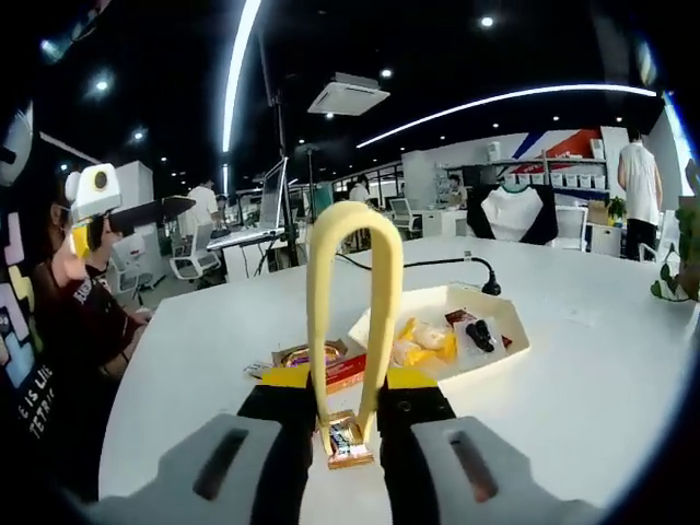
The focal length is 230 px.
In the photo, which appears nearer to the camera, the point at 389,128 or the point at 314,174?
the point at 314,174

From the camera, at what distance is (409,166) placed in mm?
5357

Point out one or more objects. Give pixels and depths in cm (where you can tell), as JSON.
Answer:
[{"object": "tray", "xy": [438, 328], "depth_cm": 23.2}, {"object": "candy", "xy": [346, 442]}]

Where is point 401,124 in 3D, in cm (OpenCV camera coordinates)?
(108.4, -271.3, 388.0)

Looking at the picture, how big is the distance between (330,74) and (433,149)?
3.830 m

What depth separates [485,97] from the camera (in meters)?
2.341

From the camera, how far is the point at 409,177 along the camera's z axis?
5.425 metres

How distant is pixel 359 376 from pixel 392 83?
12.494 feet

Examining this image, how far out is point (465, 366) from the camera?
0.188 meters

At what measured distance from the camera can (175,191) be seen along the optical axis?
4108mm

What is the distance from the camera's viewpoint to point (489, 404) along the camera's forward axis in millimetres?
142

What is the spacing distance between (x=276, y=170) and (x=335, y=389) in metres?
0.800

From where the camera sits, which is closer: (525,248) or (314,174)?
(525,248)

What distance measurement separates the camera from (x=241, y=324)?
0.349 meters

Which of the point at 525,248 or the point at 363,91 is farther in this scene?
the point at 363,91

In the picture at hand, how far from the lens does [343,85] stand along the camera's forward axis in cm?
229.5

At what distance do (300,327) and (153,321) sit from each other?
0.351 meters

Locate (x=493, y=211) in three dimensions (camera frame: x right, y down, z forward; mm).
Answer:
(691, -234, 908)
